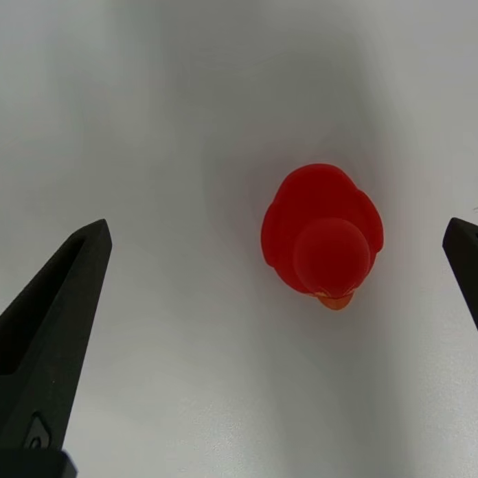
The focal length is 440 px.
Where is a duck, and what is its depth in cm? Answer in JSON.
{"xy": [321, 233], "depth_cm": 15.5}
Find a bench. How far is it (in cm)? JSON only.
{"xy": [189, 385], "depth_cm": 19.0}
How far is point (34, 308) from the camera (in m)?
0.09
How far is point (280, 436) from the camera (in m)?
0.19
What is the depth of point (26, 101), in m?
0.20
